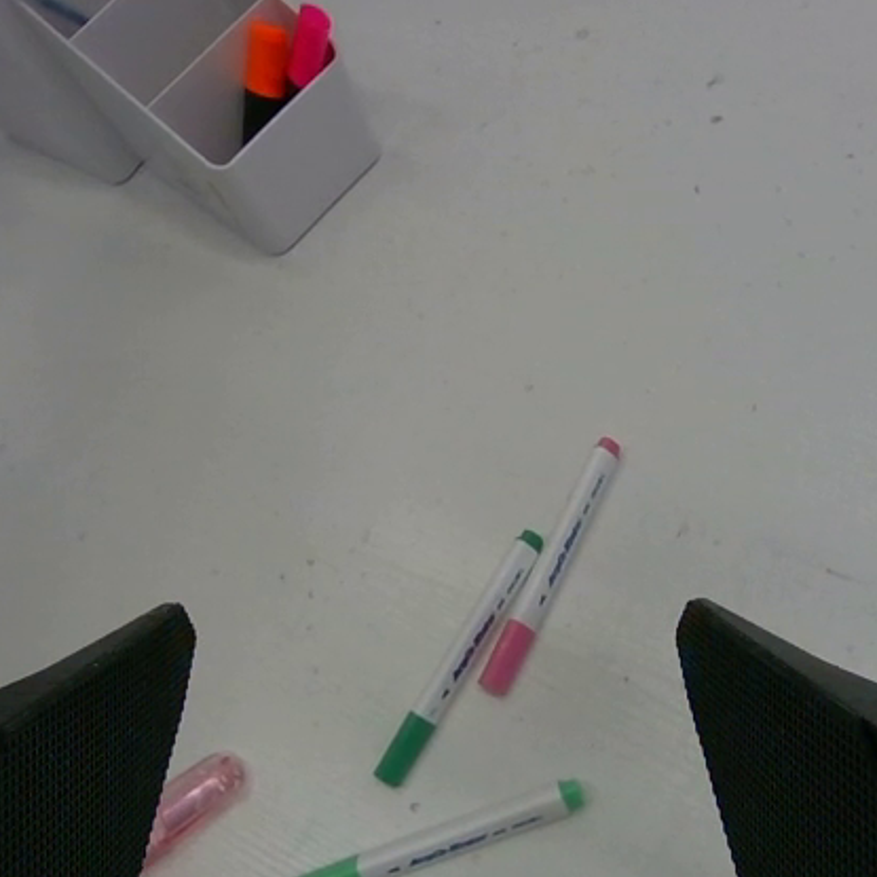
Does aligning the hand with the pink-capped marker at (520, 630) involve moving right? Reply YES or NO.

YES

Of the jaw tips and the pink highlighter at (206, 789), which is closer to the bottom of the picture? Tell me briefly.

The pink highlighter at (206, 789) is nearer the bottom of the picture than the jaw tips.

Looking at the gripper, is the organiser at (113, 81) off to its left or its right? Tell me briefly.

The organiser at (113, 81) lies to the gripper's left.

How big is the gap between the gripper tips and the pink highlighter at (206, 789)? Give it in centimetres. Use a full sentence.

The distance from the fingertips to the pink highlighter at (206, 789) is 25.1 cm.

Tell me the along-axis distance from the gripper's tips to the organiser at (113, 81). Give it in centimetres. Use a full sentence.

In the gripper's forward direction, the gap from the tips to the organiser at (113, 81) measures 34.9 cm.

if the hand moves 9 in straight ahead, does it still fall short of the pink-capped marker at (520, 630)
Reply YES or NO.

NO

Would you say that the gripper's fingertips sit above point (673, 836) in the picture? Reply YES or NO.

YES.

